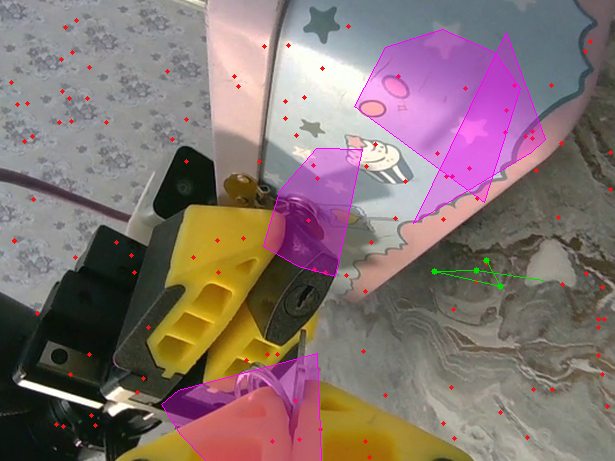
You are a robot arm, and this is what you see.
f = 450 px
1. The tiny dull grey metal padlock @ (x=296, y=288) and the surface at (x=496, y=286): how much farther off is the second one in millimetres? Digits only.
58
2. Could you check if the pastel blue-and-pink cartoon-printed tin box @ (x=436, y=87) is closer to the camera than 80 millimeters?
Nope.
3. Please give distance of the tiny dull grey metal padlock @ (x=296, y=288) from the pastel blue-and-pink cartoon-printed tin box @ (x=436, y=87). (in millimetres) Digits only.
66
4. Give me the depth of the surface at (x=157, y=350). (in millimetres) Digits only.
149
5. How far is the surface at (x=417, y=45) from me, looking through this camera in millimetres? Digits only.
93
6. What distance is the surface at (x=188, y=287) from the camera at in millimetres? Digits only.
140
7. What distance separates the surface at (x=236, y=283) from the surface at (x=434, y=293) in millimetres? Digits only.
122
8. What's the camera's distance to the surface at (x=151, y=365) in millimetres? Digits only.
151
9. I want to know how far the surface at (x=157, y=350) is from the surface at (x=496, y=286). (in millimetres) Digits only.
135
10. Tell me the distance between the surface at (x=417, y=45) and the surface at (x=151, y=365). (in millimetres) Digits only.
126
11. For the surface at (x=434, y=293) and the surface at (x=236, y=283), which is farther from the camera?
surface at (x=434, y=293)
